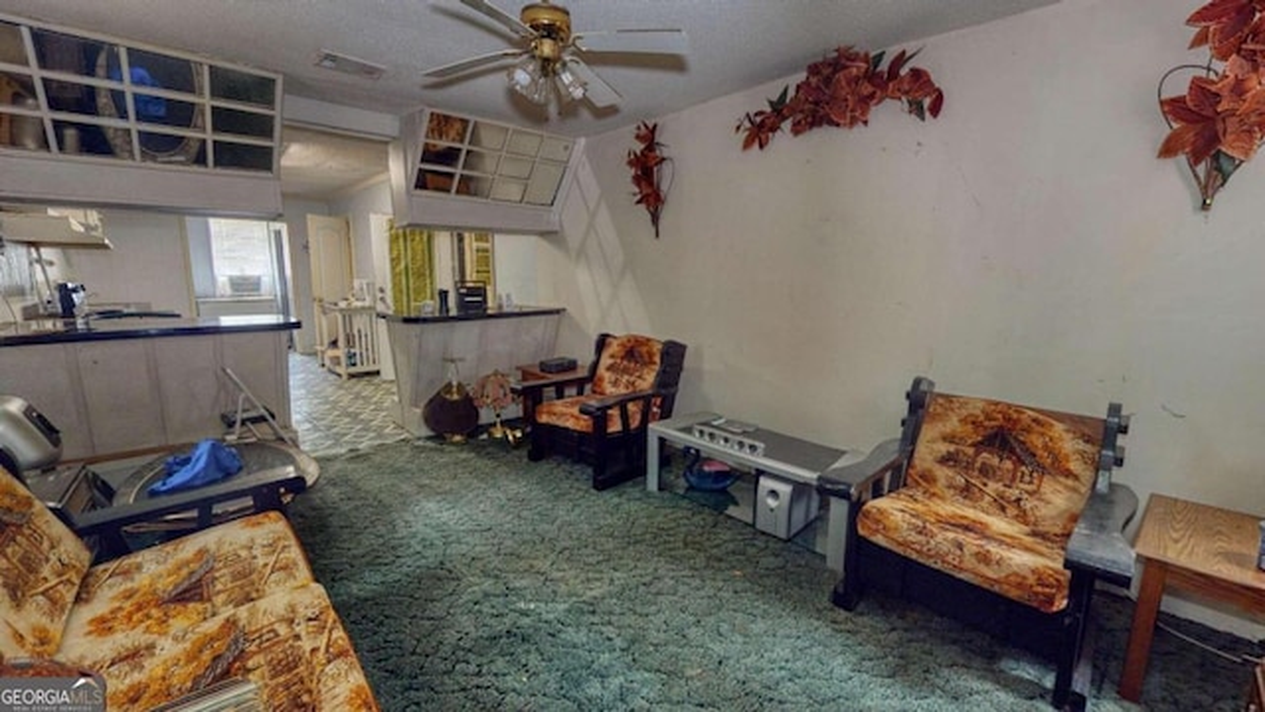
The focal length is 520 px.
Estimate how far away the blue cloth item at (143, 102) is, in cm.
280.5
